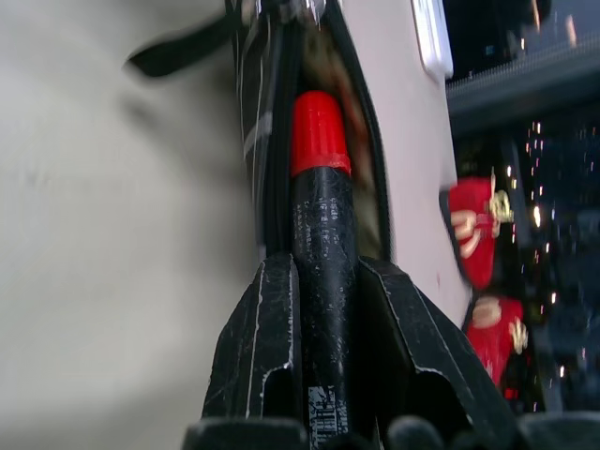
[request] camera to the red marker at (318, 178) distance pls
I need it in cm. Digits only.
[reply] 10.1
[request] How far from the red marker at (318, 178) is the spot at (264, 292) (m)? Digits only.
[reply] 0.039
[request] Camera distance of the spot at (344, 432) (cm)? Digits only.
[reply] 6.8
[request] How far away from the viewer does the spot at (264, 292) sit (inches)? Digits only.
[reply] 3.0
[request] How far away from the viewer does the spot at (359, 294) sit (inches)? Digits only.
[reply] 3.4
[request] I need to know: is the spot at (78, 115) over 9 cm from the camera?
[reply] Yes.
